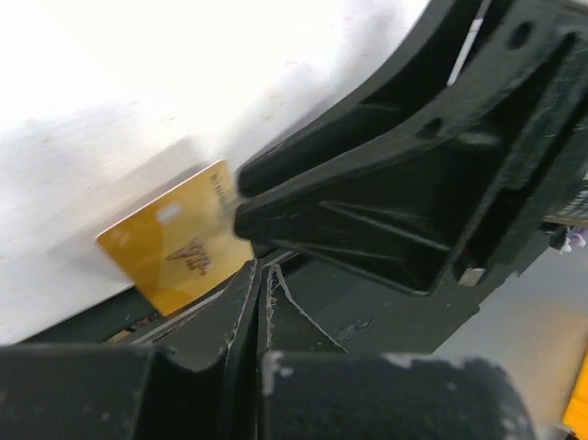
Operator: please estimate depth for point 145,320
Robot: Approx. 179 millimetres
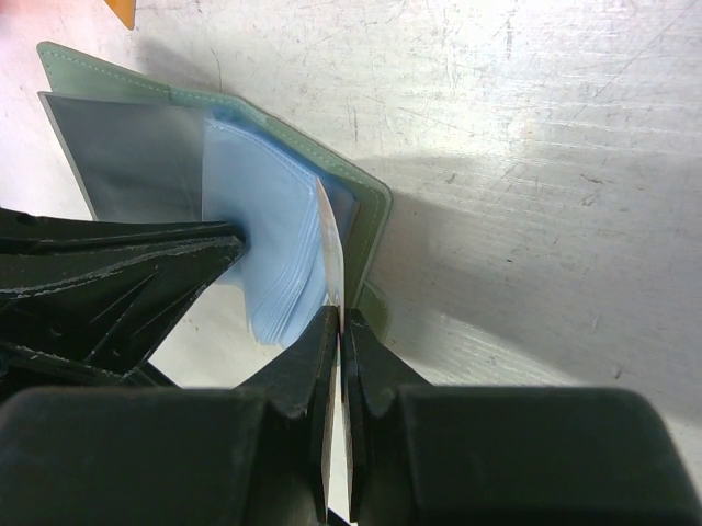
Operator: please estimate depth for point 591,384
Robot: Approx. 126 millimetres
